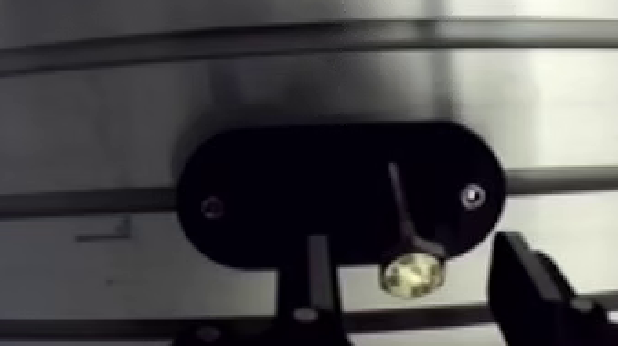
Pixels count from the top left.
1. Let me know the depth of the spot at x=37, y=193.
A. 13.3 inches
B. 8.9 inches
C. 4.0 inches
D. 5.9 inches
B.
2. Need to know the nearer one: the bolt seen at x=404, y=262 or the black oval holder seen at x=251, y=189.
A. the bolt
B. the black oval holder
A.
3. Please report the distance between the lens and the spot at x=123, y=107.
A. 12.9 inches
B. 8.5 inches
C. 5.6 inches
B.
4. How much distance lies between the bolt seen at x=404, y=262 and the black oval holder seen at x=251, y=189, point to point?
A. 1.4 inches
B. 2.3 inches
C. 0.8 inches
B.
